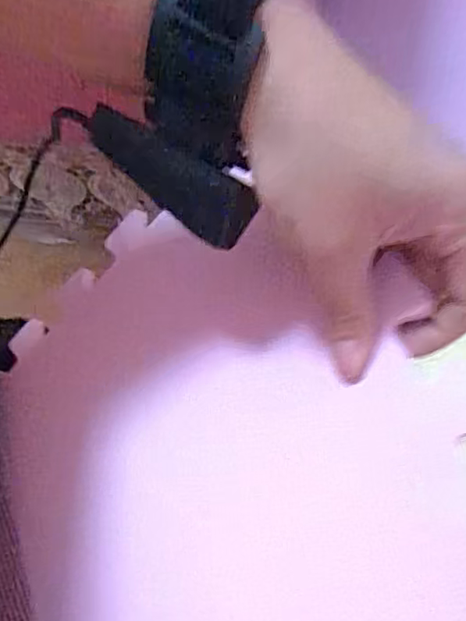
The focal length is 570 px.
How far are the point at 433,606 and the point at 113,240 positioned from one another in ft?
1.292

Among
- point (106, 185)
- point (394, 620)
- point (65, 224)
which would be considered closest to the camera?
point (394, 620)

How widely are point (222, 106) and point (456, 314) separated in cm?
11.9

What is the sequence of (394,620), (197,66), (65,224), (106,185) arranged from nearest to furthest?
1. (197,66)
2. (394,620)
3. (106,185)
4. (65,224)

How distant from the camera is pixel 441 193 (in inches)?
8.01

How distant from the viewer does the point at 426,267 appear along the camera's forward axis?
24.9 centimetres

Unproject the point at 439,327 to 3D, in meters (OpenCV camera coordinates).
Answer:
(0.086, 0.007, 0.234)

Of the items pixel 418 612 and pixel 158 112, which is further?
pixel 418 612

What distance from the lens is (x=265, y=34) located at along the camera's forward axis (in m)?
0.200

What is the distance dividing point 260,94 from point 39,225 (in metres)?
0.522

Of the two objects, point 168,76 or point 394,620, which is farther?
point 394,620

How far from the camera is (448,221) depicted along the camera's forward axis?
20.9cm

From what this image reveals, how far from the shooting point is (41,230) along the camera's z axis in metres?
0.684

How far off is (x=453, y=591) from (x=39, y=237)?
1.886 feet

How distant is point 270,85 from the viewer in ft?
0.663

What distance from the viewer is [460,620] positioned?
437 mm

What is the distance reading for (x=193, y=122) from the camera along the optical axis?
0.230 meters

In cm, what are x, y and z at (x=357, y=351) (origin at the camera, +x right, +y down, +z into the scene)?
(5.3, 1.8, 23.7)

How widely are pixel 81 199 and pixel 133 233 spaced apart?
0.269 m

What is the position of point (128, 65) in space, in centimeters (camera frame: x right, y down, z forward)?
(-3.8, -8.9, 23.8)

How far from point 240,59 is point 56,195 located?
1.497 ft

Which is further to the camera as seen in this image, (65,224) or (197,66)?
(65,224)

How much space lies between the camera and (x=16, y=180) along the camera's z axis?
0.625 meters
